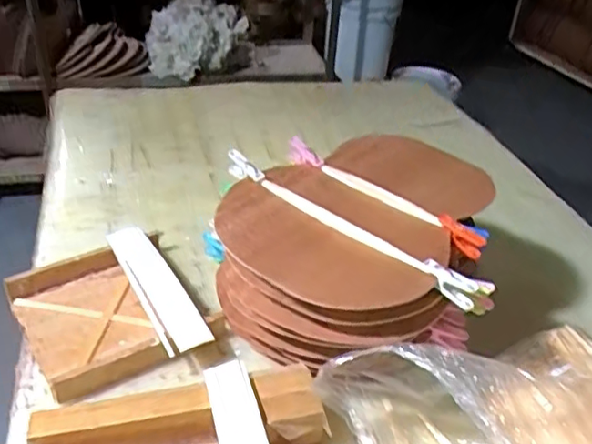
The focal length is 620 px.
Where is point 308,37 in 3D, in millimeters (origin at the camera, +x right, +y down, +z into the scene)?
(44, -661, 2214)

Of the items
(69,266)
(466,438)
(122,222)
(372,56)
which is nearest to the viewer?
(466,438)

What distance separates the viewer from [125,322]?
75.0 centimetres

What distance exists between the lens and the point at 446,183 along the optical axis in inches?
27.95

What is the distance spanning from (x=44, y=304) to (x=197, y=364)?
0.22m

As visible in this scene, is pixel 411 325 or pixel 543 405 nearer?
pixel 543 405

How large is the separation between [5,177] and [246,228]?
1853 millimetres

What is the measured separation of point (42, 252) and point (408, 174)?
1.692ft

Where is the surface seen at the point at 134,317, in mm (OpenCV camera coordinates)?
(-198, 118, 757)

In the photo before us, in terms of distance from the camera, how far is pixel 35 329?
0.74 meters

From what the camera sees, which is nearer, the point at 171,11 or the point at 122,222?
the point at 122,222

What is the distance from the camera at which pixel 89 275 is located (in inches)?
31.48

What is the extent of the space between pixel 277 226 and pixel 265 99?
24.32 inches

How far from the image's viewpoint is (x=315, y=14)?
7.036ft

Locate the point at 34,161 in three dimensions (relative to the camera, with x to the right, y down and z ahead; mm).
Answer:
(-909, -210, 2145)

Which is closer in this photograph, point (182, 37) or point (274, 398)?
point (274, 398)

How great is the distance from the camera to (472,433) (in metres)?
0.65

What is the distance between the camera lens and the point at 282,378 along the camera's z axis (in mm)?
620

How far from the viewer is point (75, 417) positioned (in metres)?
0.57

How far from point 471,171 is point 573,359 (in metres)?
0.23

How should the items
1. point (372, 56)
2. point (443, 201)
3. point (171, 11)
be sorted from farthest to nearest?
point (372, 56) > point (171, 11) > point (443, 201)

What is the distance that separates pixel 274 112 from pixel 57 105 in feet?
1.27

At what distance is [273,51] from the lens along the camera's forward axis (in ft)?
6.59
